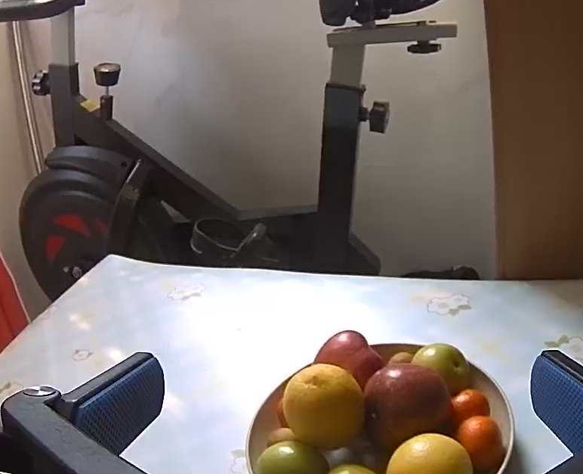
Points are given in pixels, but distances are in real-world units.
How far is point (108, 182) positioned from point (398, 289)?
0.722m

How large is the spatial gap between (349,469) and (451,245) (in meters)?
0.987

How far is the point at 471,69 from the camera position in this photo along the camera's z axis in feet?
3.499

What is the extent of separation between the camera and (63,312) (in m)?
0.680

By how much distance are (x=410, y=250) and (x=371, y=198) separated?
0.157 metres

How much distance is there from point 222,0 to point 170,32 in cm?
15.5

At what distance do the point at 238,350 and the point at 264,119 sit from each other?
0.806 m

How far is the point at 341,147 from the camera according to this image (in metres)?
0.927

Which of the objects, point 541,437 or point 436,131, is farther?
point 436,131

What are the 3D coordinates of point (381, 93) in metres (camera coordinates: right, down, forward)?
(0.186, -0.301, 1.148)

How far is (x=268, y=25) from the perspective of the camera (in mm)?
1156

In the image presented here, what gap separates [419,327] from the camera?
529 millimetres

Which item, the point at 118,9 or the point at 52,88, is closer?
the point at 52,88

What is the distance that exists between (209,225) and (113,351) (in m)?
0.356

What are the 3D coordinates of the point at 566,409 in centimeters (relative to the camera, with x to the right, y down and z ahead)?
(5.8, 3.8, 10.7)

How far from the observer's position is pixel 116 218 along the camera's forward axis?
1.099 meters

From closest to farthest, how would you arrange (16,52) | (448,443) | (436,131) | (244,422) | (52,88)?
(448,443) < (244,422) < (52,88) < (436,131) < (16,52)

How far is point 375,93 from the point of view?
115.1 centimetres

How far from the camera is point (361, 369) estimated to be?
413mm

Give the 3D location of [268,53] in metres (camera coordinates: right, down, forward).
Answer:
(-0.055, -0.398, 1.187)

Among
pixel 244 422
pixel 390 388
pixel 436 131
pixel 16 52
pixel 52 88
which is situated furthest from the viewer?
pixel 16 52

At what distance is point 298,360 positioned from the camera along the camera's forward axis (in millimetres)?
519

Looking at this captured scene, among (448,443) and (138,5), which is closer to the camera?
(448,443)
